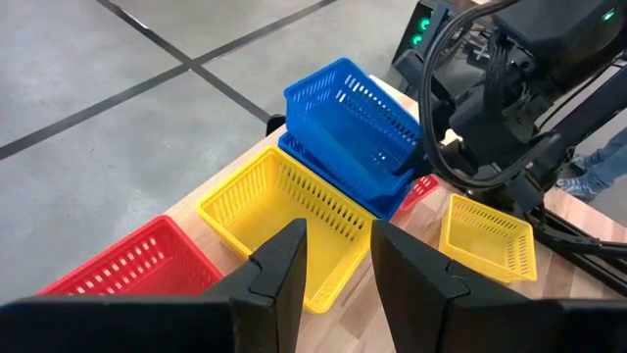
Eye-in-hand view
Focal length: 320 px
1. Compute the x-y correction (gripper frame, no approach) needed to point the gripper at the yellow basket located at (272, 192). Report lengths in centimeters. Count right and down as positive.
(-7.7, 12.9)
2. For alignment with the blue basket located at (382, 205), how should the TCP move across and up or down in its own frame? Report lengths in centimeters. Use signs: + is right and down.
(7.3, 11.1)
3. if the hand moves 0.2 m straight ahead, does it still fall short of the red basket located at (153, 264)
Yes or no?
No
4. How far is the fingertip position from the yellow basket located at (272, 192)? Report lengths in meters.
0.385
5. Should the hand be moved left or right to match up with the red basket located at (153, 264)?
left
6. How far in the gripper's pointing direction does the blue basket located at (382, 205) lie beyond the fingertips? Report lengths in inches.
10.6
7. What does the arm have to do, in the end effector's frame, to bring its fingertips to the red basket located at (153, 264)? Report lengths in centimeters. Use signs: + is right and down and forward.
(-17.0, 12.8, 16.5)
